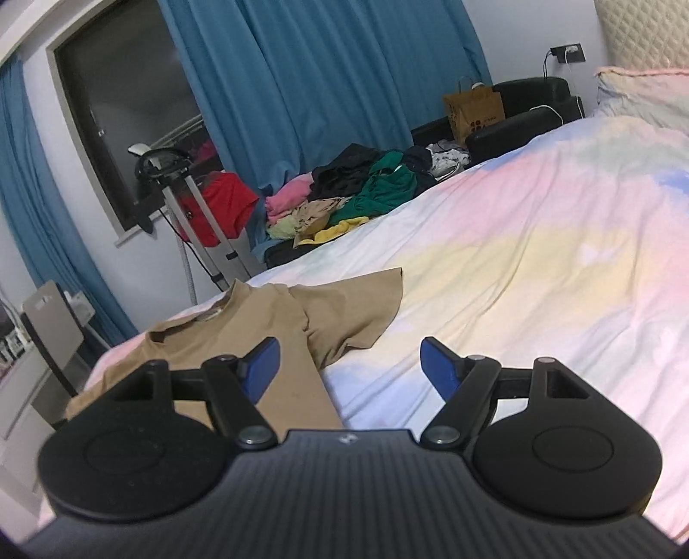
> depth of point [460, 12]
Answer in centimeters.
145.2 cm
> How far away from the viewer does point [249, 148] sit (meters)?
1.488 m
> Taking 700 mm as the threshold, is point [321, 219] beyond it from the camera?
Yep
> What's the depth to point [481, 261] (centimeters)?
43.5 cm
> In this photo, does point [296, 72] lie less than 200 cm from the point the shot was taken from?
Yep
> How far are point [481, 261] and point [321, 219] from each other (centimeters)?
90.3 cm
